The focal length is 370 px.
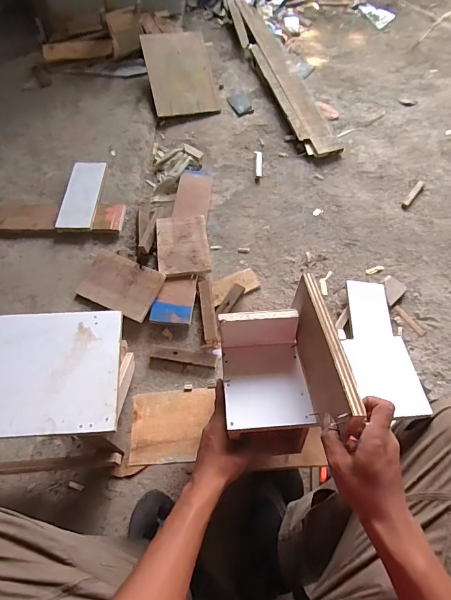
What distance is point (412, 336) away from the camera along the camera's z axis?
96.4cm

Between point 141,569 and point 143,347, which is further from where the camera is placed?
point 143,347

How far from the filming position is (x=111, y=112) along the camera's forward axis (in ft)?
4.45

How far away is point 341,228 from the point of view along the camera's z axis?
114.3 cm

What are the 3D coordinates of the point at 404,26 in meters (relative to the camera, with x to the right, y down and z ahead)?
(0.779, -1.193, 1.624)

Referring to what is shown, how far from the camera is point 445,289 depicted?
3.368ft

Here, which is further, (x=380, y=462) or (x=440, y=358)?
(x=440, y=358)

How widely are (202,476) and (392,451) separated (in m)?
0.24

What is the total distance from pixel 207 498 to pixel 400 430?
306 mm

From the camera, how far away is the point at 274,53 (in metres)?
1.52

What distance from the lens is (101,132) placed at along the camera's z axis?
51.47 inches

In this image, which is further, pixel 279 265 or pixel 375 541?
pixel 279 265

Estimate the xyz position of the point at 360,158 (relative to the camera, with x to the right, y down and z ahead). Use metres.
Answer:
(0.458, -0.480, 1.262)

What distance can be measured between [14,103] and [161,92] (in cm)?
54.7

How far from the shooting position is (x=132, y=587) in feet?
1.22

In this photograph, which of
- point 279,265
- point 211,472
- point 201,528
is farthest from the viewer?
point 279,265

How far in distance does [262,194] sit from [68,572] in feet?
3.45

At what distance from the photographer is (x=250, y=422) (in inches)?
20.88

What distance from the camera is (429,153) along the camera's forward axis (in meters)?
1.27

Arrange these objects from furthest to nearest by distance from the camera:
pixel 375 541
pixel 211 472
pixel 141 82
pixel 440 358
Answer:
pixel 141 82
pixel 440 358
pixel 211 472
pixel 375 541

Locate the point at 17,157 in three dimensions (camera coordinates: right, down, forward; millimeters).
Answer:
(-714, -488, 1279)

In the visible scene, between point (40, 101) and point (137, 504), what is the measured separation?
55.02 inches

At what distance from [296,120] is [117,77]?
0.73 meters
